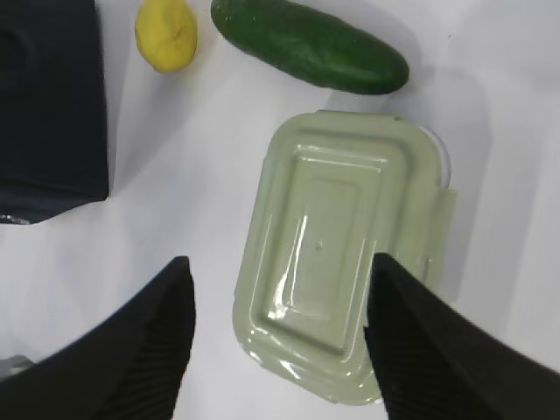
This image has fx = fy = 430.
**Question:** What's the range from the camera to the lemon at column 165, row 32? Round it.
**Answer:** 0.35 meters.

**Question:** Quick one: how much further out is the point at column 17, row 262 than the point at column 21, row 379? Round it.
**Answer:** 0.44 meters.

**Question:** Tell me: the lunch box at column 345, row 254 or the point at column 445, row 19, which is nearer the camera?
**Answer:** The lunch box at column 345, row 254.

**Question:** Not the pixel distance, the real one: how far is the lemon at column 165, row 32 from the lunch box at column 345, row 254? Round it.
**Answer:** 0.24 meters.

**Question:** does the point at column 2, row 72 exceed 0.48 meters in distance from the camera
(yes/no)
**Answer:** No.

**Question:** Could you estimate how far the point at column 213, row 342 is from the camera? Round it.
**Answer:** 0.33 meters.

